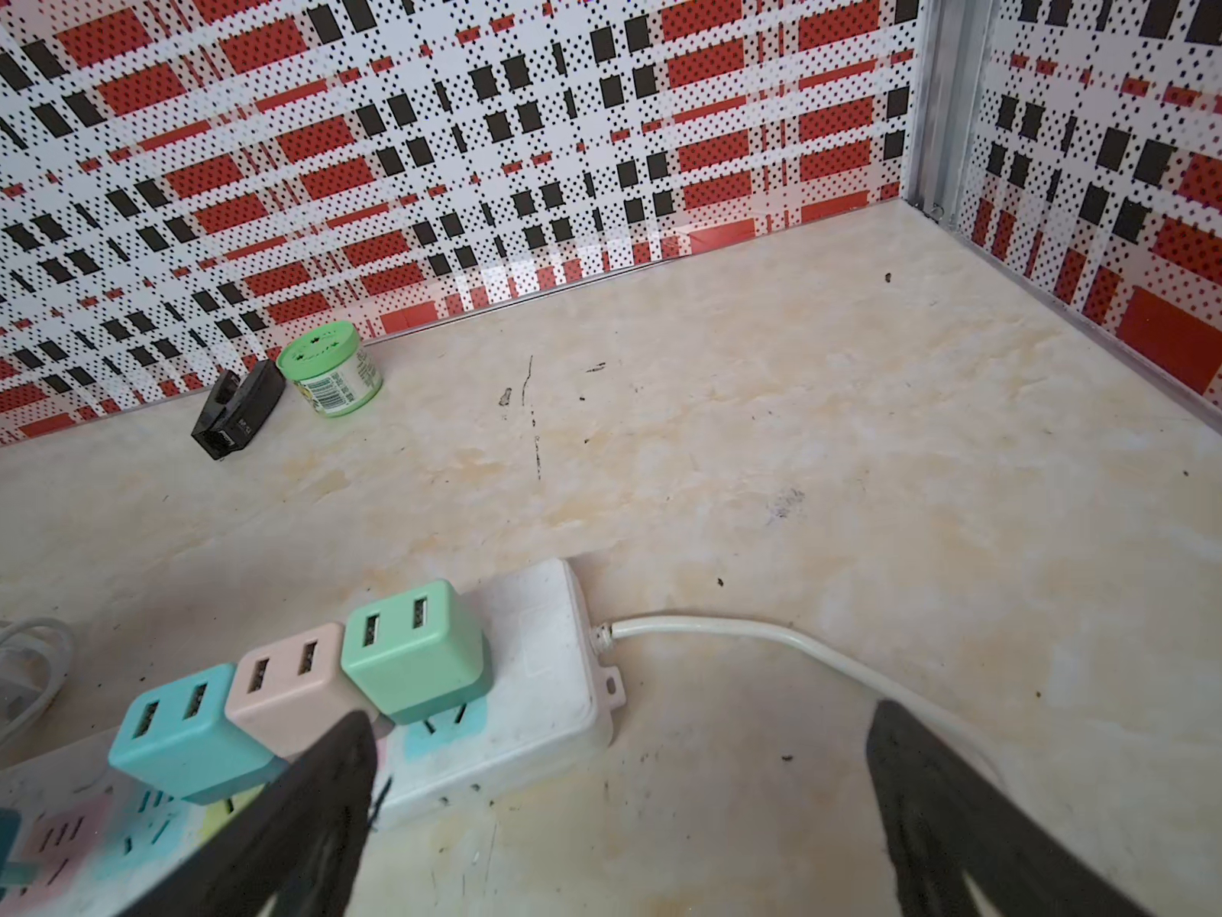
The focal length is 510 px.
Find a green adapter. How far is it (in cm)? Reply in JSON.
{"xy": [415, 651], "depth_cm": 18.1}
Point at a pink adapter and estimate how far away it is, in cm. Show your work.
Location: (293, 692)
Edge pixels: (231, 721), (345, 674)
Apparent size = √((345 − 231)² + (721 − 674)²) = 123 px
Physical size ≈ 4.1 cm
Depth = focal length × physical size ÷ apparent size = 510 × 4.1 ÷ 123 = 17.0 cm
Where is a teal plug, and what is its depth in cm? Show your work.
Location: (181, 750)
Edge pixels: (167, 684), (212, 802)
Apparent size = √((212 − 167)² + (802 − 684)²) = 126 px
Physical size ≈ 4.8 cm
Depth = focal length × physical size ÷ apparent size = 510 × 4.8 ÷ 126 = 19.4 cm
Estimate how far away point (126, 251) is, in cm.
52.0
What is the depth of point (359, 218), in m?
0.523
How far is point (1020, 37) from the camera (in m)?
0.391
